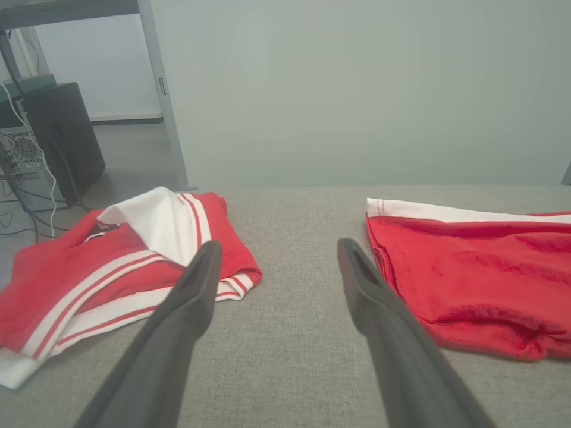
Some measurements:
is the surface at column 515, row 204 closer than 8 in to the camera no
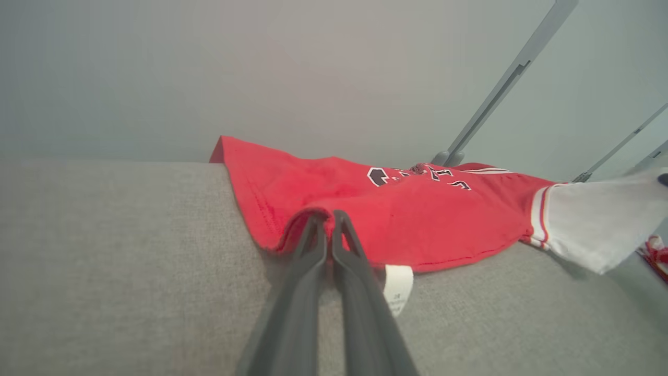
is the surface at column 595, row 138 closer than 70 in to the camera yes
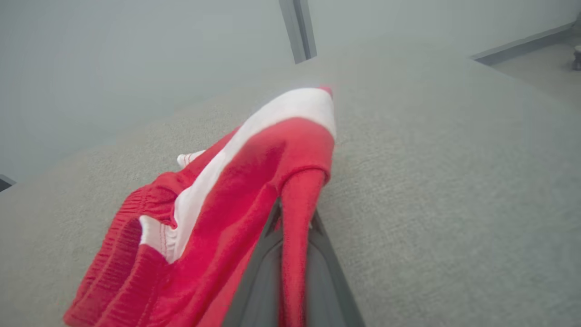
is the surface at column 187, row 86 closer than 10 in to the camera no
